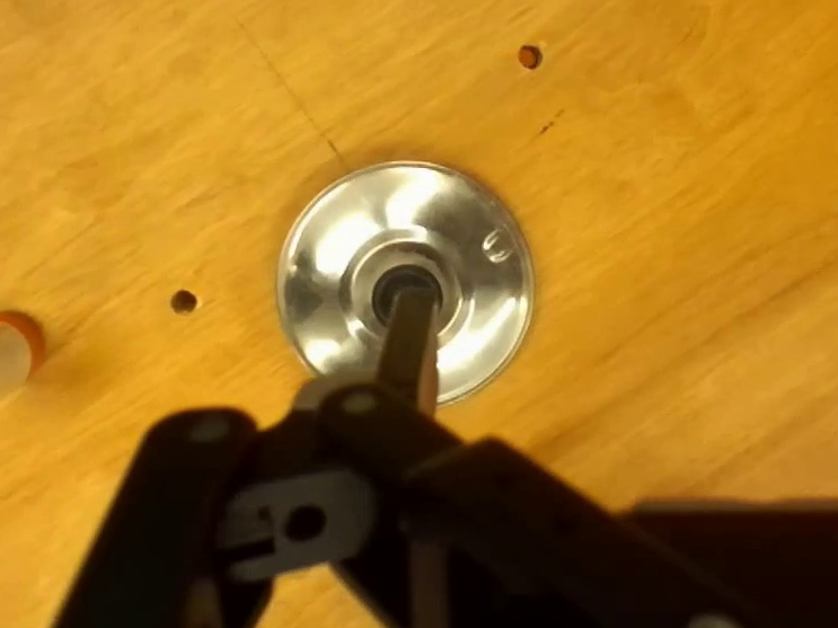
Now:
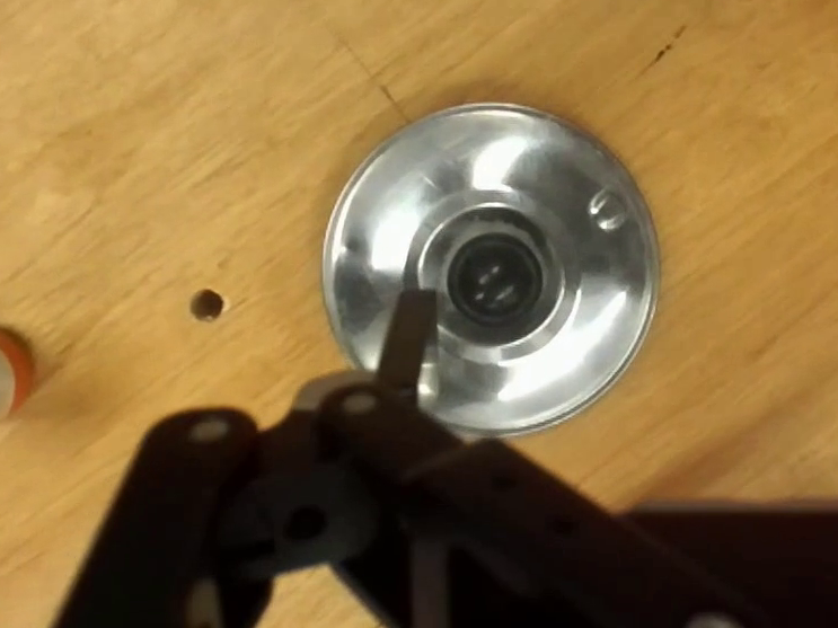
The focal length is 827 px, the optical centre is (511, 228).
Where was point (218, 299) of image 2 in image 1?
[192, 298]
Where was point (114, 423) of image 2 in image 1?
[107, 390]
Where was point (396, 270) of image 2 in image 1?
[333, 284]
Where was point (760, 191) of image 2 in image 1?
[614, 235]
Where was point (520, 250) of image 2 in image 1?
[427, 277]
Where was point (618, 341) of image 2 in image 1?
[501, 343]
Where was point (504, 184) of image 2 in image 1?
[420, 225]
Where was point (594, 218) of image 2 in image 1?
[486, 252]
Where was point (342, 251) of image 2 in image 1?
[292, 268]
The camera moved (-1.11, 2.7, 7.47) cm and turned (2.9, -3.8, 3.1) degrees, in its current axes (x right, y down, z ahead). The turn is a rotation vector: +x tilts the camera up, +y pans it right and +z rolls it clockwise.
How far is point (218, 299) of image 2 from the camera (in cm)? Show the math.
In image 1: (192, 298)
Lens distortion: small
With the camera's turn undone = (192, 298) rotated by (-2.9, 3.8, -3.1) degrees = (257, 354)
Disparity in y = 354 - 299 = 55 px
Pixels from centre = 354 - 228 = 126 px
Depth = (focal length * move down - pixels from centre * move ahead) / disparity = (827 * 2.7 - 126 * 7.47) / 55 = (2232.9 - 941.22) / 55 = 1291.68 / 55 = 23.5 cm
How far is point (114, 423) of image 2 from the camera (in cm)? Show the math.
In image 1: (107, 390)
Lens distortion: small
With the camera's turn undone = (107, 390) rotated by (-2.9, 3.8, -3.1) degrees = (179, 448)
Disparity in x = 179 - 114 = 65 px
Pixels from centre = 179 - 511 = -332 px
Depth = (focal length * move right - pixels from centre * move ahead) / disparity = (827 * (-1.11) - (-332) * 7.47) / 65 = (-917.97 - (-2480.04)) / 65 = 1562.07 / 65 = 24.0 cm
